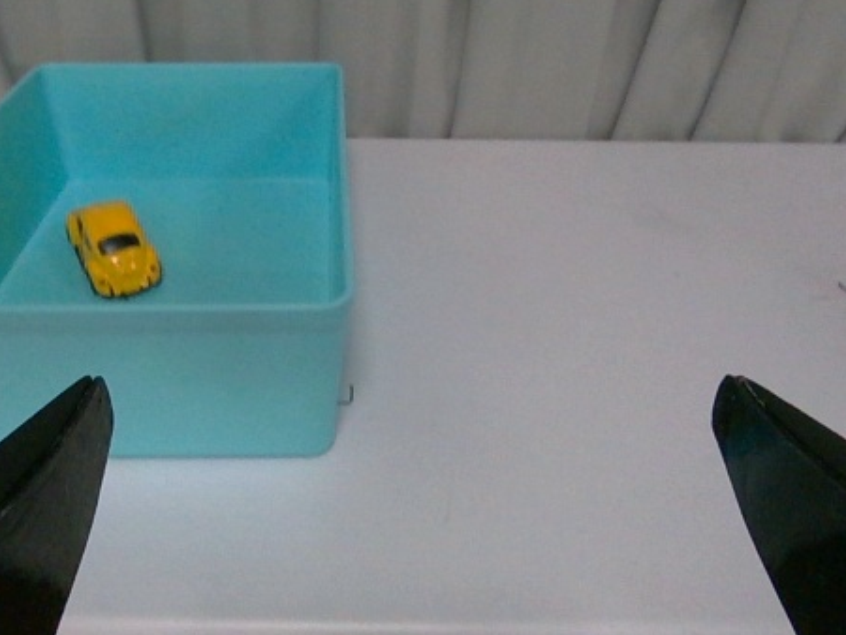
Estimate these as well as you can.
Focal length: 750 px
The gap from the gripper tips to the yellow beetle toy at column 111, row 248 is around 411 millimeters.
